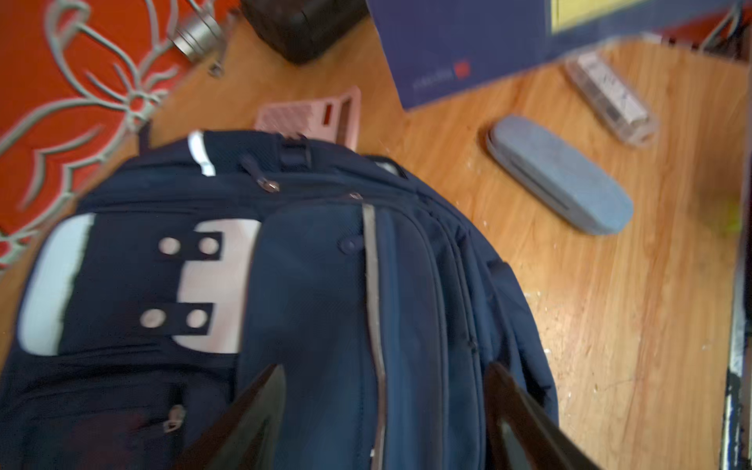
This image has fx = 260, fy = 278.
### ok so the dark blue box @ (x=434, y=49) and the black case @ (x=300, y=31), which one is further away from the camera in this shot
the black case

